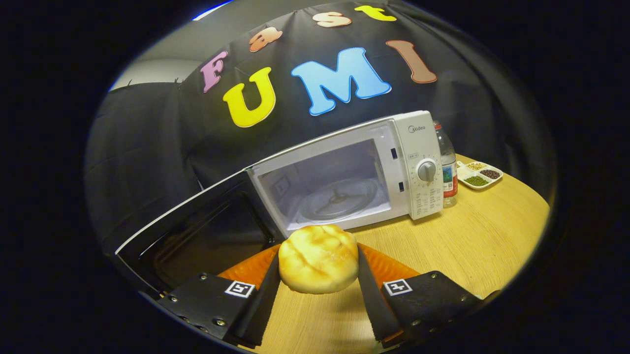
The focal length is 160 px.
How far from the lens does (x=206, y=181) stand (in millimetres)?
813

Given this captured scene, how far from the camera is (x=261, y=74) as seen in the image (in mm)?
545

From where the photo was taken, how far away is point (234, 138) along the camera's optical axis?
0.689 metres

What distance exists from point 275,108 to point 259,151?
9.29 inches

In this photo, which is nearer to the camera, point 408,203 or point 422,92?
point 408,203

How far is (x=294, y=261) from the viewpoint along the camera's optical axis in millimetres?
107

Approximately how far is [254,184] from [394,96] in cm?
58.7

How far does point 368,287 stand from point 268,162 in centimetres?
27.3

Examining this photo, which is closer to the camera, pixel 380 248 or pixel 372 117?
pixel 380 248

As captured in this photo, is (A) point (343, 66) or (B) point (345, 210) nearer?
(B) point (345, 210)

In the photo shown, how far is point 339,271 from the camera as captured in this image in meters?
0.101

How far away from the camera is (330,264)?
4.11 inches

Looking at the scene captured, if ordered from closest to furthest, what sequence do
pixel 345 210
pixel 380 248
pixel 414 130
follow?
pixel 414 130 → pixel 380 248 → pixel 345 210

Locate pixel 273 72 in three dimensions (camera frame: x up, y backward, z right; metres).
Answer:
(0.570, -0.531, -0.203)

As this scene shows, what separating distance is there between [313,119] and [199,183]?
81.5 centimetres

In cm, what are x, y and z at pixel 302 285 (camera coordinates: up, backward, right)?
(-8.4, -9.4, -1.2)

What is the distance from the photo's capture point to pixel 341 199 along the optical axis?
17.00 inches

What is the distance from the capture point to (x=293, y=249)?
118 mm

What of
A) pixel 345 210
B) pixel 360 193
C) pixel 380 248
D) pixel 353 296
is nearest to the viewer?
pixel 353 296

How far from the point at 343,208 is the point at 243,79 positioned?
0.812 m

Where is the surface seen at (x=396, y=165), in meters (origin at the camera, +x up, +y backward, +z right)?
(0.038, -0.271, 0.142)

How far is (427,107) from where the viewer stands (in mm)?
459

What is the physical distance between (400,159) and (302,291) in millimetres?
268
